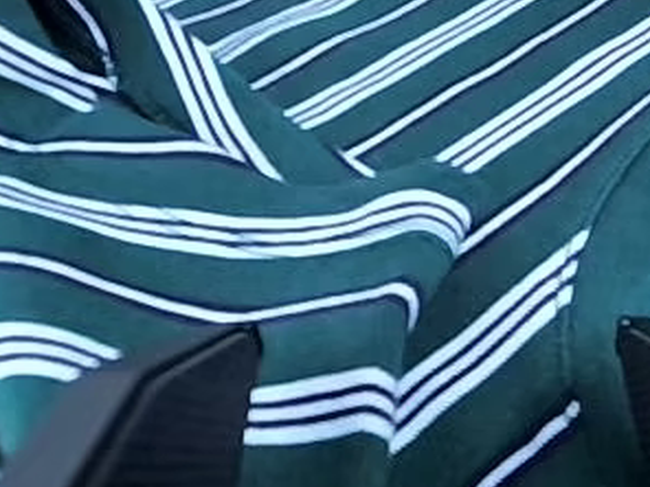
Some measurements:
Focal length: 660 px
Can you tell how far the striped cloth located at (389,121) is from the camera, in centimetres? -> 17.3
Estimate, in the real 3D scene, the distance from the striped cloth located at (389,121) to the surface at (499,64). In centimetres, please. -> 3.8
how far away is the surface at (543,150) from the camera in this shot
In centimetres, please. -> 15.8
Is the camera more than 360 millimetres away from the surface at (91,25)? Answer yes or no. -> No.
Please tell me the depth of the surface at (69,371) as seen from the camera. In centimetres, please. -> 11.9
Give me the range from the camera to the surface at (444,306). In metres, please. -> 0.130
